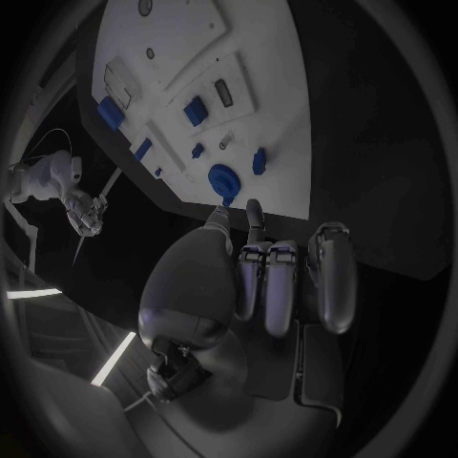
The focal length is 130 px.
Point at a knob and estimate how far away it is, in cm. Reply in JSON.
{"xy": [223, 180], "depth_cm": 20.7}
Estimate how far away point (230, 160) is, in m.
0.19
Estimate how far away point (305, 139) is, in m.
0.11
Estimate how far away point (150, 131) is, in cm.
17.9
